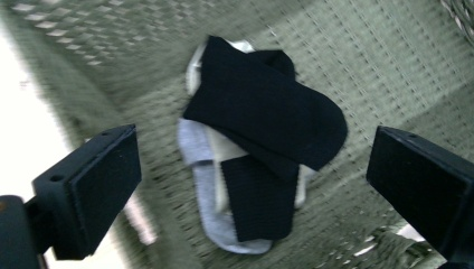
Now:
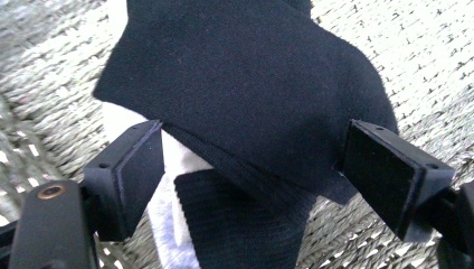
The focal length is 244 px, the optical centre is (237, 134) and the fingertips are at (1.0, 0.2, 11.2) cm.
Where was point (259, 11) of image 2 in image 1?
[268, 78]
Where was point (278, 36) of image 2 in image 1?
[277, 88]
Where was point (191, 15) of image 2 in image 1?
[231, 80]
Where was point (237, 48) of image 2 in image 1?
[255, 93]
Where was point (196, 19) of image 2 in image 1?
[233, 82]
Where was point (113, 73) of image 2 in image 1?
[194, 105]
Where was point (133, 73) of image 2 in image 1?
[203, 105]
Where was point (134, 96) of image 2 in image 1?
[204, 116]
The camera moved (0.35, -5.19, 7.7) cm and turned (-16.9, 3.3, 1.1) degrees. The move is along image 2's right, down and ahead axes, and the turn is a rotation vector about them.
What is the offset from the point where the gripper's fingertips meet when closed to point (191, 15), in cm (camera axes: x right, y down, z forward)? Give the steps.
Match in image 1: (231, 80)
Lens distortion: small
Corrected for the turn = (231, 80) rotated by (16.9, -3.3, -1.1) degrees = (213, -3)
Disparity in x = 213 - 191 = 22 px
Pixels from centre = 213 - 237 = -24 px
Depth = (focal length * move right - pixels from centre * move ahead) / disparity = (244 * 0.35 - (-24) * 7.7) / 22 = (85.4 - (-184.8)) / 22 = 270.2 / 22 = 12.3 cm
Right of the camera = (x - centre x) * depth / focal length = (191 - 237) * 12.3 / 244 = -2.3 cm
Down from the camera = (y - centre y) * depth / focal length = (15 - 134) * 12.3 / 244 = -6.0 cm
Offset = (right, down, depth) - fingertips = (-2.3, -6.0, 12.3) - (1.0, 0.2, 11.2) = (-3.3, -6.2, 1.1) cm
If I closed now, would that point be between the fingertips? no
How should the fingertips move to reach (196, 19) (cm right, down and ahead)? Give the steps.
Match in image 1: (233, 82)
Lens distortion: small
Corrected for the turn = (233, 82) rotated by (16.9, -3.3, -1.1) degrees = (216, -1)
Disparity in x = 216 - 196 = 20 px
Pixels from centre = 216 - 237 = -21 px
Depth = (focal length * move right - pixels from centre * move ahead) / disparity = (244 * 0.35 - (-21) * 7.7) / 20 = (85.4 - (-161.7)) / 20 = 247.1 / 20 = 12.4 cm
Right of the camera = (x - centre x) * depth / focal length = (196 - 237) * 12.4 / 244 = -2.1 cm
Down from the camera = (y - centre y) * depth / focal length = (19 - 134) * 12.4 / 244 = -5.8 cm
Offset = (right, down, depth) - fingertips = (-2.1, -5.8, 12.4) - (1.0, 0.2, 11.2) = (-3.1, -6.0, 1.2) cm
If I closed now, would that point be between the fingertips? no
